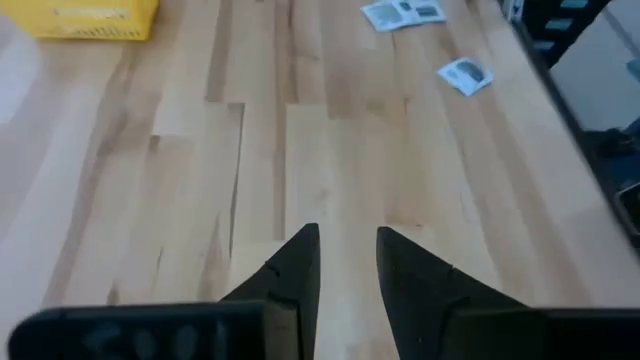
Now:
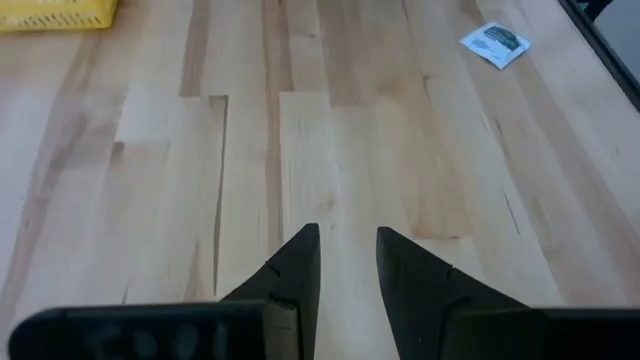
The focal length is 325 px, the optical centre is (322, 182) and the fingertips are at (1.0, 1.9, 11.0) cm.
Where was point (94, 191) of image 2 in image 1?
[135, 174]
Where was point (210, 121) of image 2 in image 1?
[229, 124]
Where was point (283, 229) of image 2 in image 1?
[285, 214]
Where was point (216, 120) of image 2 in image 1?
[234, 123]
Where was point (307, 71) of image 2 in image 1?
[310, 87]
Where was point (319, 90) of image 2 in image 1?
[319, 104]
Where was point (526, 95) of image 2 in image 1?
[486, 119]
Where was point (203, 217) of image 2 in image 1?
[222, 200]
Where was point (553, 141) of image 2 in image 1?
[504, 158]
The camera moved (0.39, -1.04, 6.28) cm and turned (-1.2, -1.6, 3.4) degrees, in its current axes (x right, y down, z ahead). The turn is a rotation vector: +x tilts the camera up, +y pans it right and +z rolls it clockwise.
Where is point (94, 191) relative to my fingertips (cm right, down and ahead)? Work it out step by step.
Same point in image 1: (135, 174)
Lens distortion: small
Corrected for the turn = (135, 174) rotated by (1.2, 1.6, -3.4) degrees = (146, 178)
Shift in x = 146 − 94 = 52 px
Pixels from centre = 146 − 322 = -176 px
Depth = (focal length × move right − pixels from centre × move ahead) / shift = (325 × 0.39 − (-176) × 6.28) / 52 = (126.75 − (-1105.28)) / 52 = 1232.03 / 52 = 23.7 cm
Right of the camera ≈ -16.8 cm
Down from the camera ≈ 0.6 cm
Offset = (right, down, depth) − fingertips = (-16.8, 0.6, 23.7) − (1.0, 1.9, 11.0) = (-17.8, -1.3, 12.7) cm
Would the fingertips close on that exact spot? no
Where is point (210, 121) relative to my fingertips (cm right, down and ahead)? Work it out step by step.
Same point in image 1: (229, 124)
Lens distortion: small
Corrected for the turn = (229, 124) rotated by (1.2, 1.6, -3.4) degrees = (235, 123)
Shift in x = 235 − 210 = 25 px
Pixels from centre = 235 − 322 = -87 px
Depth = (focal length × move right − pixels from centre × move ahead) / shift = (325 × 0.39 − (-87) × 6.28) / 25 = (126.75 − (-546.36)) / 25 = 673.11 / 25 = 26.9 cm
Right of the camera = (x − centre x) × depth / focal length = (210 − 322) × 26.9 / 325 = -9.3 cm
Down from the camera = (y − centre y) × depth / focal length = (121 − 182) × 26.9 / 325 = -5.0 cm
Offset = (right, down, depth) − fingertips = (-9.3, -5.0, 26.9) − (1.0, 1.9, 11.0) = (-10.3, -6.9, 15.9) cm
Would the fingertips close on that exact spot? no
